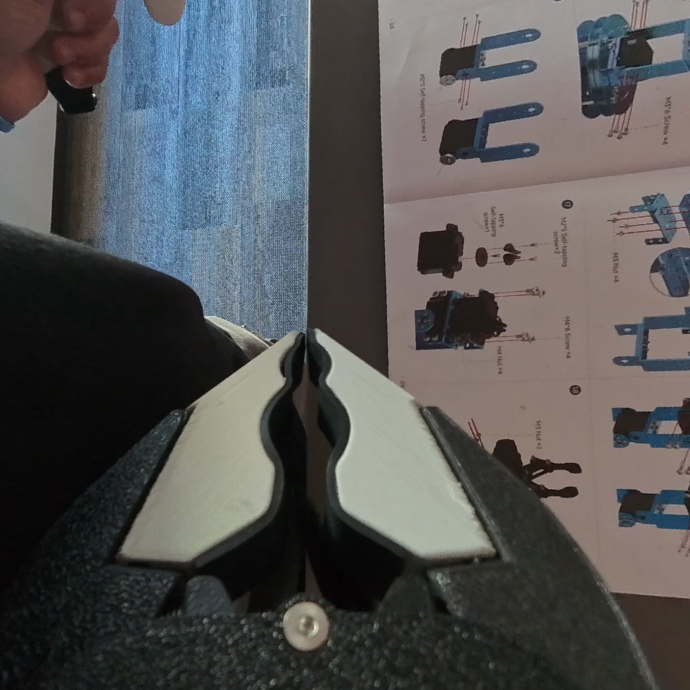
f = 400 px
- Where along the depth axis is the surface at column 609, row 272, counting from the camera?
- 21.7 centimetres
- Which sits in front relative to the camera, the surface at column 99, row 225 or the surface at column 51, row 393?
- the surface at column 51, row 393
- Nearer to camera: the surface at column 609, row 209, or the surface at column 88, row 464?
- the surface at column 88, row 464
- Give the depth of the surface at column 592, row 542 relative to the camera.
- 20.4 centimetres
- Does the surface at column 610, row 509 sit beyond the 40 centimetres mark from the camera? (yes/no)
- no
